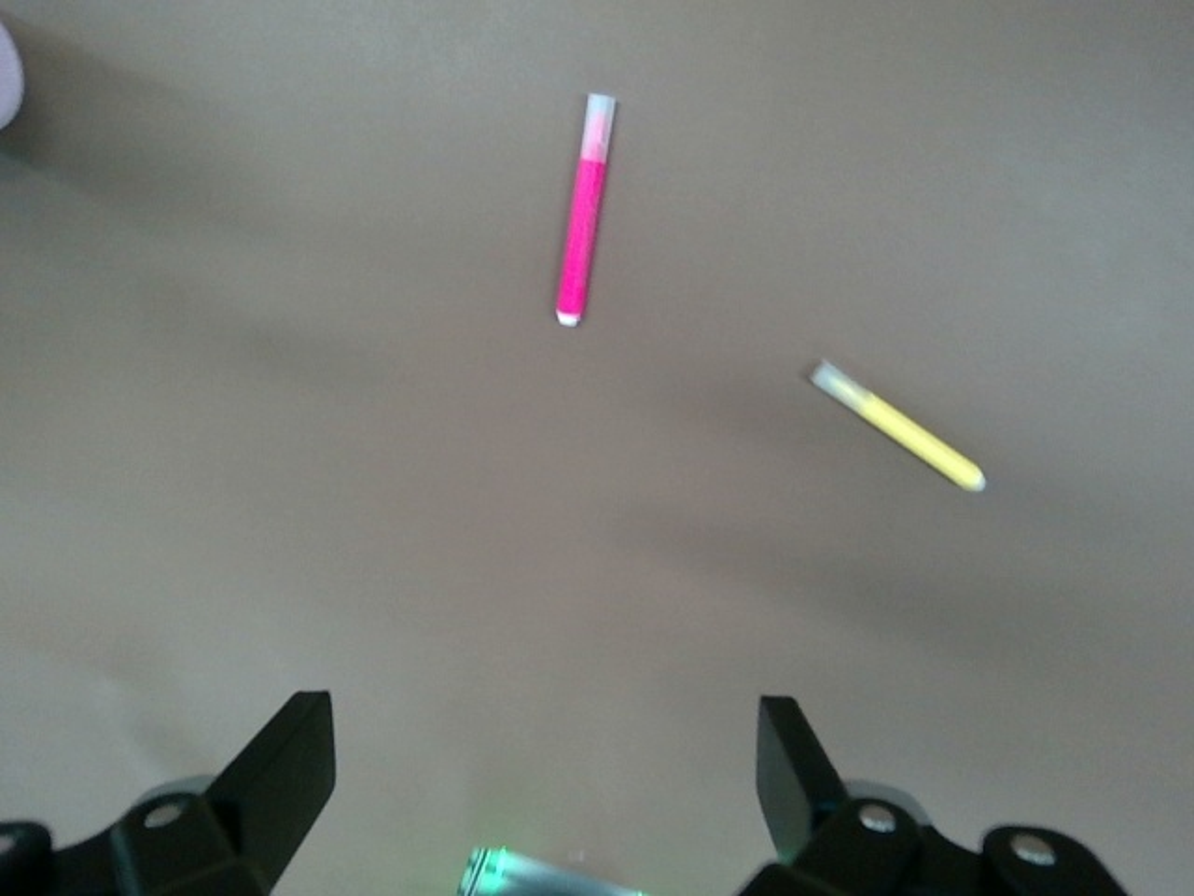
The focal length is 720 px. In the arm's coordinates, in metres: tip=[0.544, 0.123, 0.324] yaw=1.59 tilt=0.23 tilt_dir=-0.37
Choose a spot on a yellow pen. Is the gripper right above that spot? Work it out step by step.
Yellow pen: pixel (831, 381)
Where the gripper would land: (624, 378)
Error right in the picture ≈ 0.132 m
Error up in the picture ≈ 0.001 m
Picture right, in the arm's axes = (cos(yaw), sin(yaw)) = (cos(1.59), sin(1.59)) = (-0.019, 1.000)
Picture up, in the arm's axes = (-sin(yaw), cos(yaw)) = (-1.000, -0.019)
Move = error right * picture right + error up * picture up = 0.132 * (-0.019, 1.000) + 0.001 * (-1.000, -0.019) = (-0.004, 0.132) m
Goal = tip + move = (0.544, 0.123) + (-0.004, 0.132) = (0.540, 0.255) m
Distance to move = sqrt((-0.004)^2 + 0.132^2) = 0.132 m
Lined up (within 0.02 m)? 0.132 >= 0.02, so no
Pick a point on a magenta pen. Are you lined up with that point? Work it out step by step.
Magenta pen: pixel (599, 116)
Where the gripper would land: (624, 378)
Error right in the picture ≈ -0.013 m
Error up in the picture ≈ 0.157 m
Picture right, in the arm's axes = (cos(yaw), sin(yaw)) = (cos(1.59), sin(1.59)) = (-0.019, 1.000)
Picture up, in the arm's axes = (-sin(yaw), cos(yaw)) = (-1.000, -0.019)
Move = error right * picture right + error up * picture up = -0.013 * (-0.019, 1.000) + 0.157 * (-1.000, -0.019) = (-0.157, -0.016) m
Goal = tip + move = (0.544, 0.123) + (-0.157, -0.016) = (0.387, 0.107) m
Distance to move = sqrt((-0.157)^2 + (-0.016)^2) = 0.158 m
Lined up (within 0.02 m)? 0.158 >= 0.02, so no
